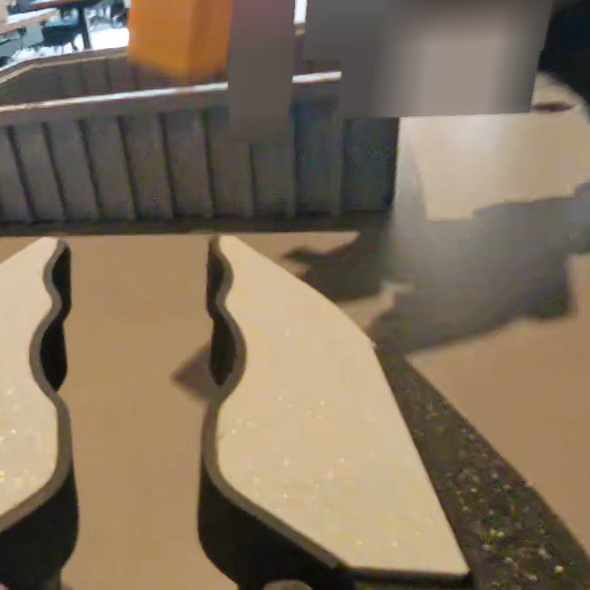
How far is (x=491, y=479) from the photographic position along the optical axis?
81 mm

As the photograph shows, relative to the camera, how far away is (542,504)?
7.9 cm

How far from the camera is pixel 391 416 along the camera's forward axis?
0.284 feet

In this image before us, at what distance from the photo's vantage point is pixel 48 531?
0.065 metres

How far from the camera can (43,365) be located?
0.085 m

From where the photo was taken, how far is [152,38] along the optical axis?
0.723 feet

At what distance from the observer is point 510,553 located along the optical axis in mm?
72
